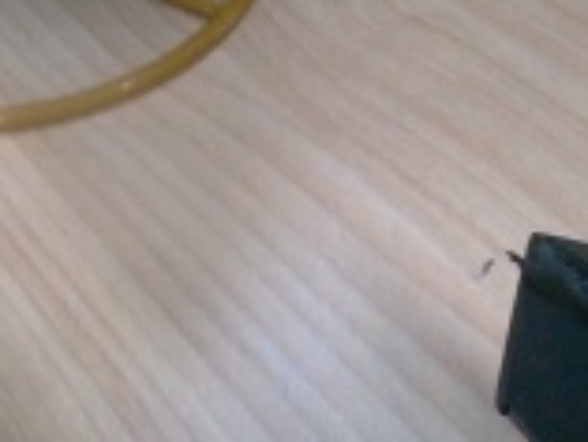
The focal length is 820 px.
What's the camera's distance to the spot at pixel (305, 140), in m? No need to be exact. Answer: 0.19 m
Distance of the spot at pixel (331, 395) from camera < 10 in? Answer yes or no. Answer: yes
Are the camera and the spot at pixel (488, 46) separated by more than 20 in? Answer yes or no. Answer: no
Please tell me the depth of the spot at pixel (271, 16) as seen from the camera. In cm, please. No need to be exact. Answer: 22 cm
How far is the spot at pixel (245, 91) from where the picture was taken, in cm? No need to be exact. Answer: 20 cm
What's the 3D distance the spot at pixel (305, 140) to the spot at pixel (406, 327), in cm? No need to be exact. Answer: 5 cm
